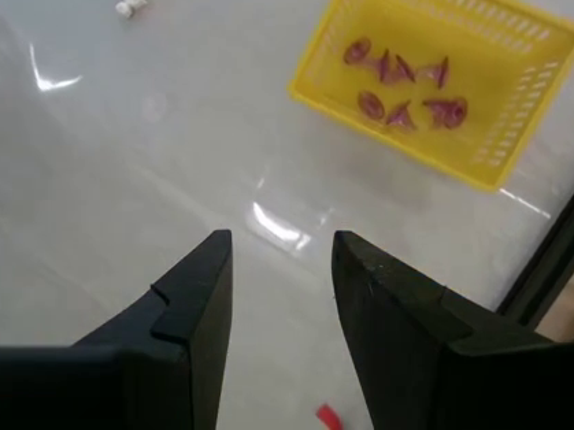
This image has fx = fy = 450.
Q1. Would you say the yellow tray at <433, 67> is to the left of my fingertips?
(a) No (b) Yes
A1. a

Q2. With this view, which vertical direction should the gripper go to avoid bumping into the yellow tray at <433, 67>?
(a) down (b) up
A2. a

